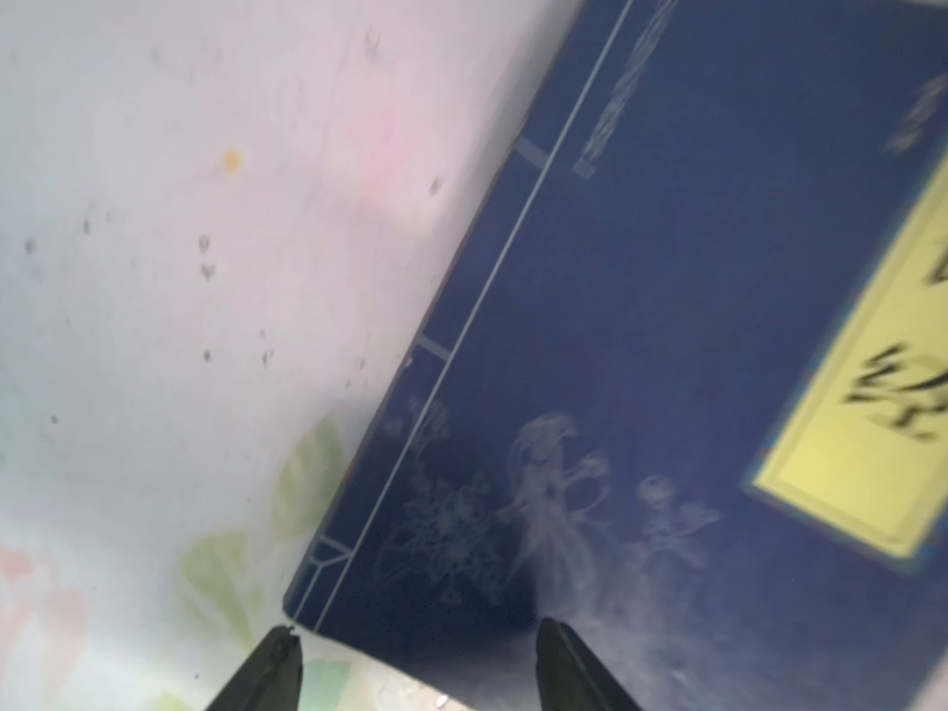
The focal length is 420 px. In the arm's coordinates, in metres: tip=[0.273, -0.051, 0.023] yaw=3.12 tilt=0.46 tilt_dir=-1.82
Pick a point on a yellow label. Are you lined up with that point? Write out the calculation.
Yellow label: pixel (911, 395)
Going straight down, the gripper lands at: (413, 605)
Error right in the image ≈ 0.111 m
Error up in the image ≈ 0.049 m
Image right, in the arm's axes = (cos(yaw), sin(yaw)) = (cos(3.12), sin(3.12)) = (-1.000, 0.022)
Image up, in the arm's axes = (-sin(yaw), cos(yaw)) = (-0.022, -1.000)
Move = error right × image right + error up × image up = 0.111 × (-1.000, 0.022) + 0.049 × (-0.022, -1.000) = (-0.112, -0.047) m
Goal = tip + move = (0.273, -0.051) + (-0.112, -0.047) = (0.161, -0.098) m
Length of the move = √((-0.112)² + (-0.047)²) = 0.121 m
Lined up (within 0.02 m)? 0.121 ≥ 0.02, so no
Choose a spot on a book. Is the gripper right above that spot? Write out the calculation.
Book: pixel (693, 447)
Going straight down, the gripper lands at: (413, 605)
Error right in the image ≈ 0.065 m
Error up in the image ≈ 0.038 m
Image right, in the arm's axes = (cos(yaw), sin(yaw)) = (cos(3.12), sin(3.12)) = (-1.000, 0.022)
Image up, in the arm's axes = (-sin(yaw), cos(yaw)) = (-0.022, -1.000)
Move = error right × image right + error up × image up = 0.065 × (-1.000, 0.022) + 0.038 × (-0.022, -1.000) = (-0.066, -0.037) m
Goal = tip + move = (0.273, -0.051) + (-0.066, -0.037) = (0.207, -0.088) m
Length of the move = √((-0.066)² + (-0.037)²) = 0.076 m
Lined up (within 0.02 m)? 0.076 ≥ 0.02, so no
